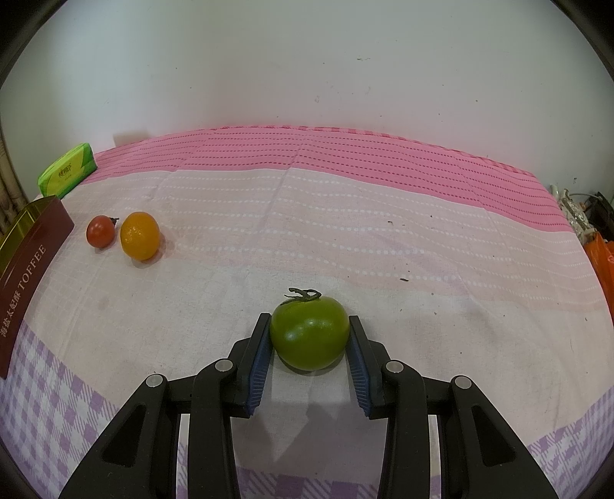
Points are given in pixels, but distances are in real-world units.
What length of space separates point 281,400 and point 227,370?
44mm

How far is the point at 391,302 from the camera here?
0.138 meters

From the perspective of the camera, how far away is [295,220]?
18.4 centimetres

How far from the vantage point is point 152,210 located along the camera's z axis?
7.71 inches

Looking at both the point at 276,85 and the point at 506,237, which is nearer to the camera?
the point at 506,237

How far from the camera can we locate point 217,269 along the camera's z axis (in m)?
0.152

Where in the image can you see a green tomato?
(310, 332)

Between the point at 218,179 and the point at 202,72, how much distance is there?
236 mm

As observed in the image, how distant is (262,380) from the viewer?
87 mm

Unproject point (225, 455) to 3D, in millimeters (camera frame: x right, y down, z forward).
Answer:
(-20, 48, 41)

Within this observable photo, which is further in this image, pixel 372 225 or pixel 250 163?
pixel 250 163

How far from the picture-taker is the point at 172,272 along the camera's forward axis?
149mm

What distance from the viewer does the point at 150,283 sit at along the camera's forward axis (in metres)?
0.142

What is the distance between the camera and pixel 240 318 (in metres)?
0.130

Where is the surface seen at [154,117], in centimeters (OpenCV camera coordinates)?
(-29.6, -27.5, 32.3)

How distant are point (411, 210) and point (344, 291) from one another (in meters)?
0.113

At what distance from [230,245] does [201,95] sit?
0.323 metres

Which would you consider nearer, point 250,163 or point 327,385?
point 327,385
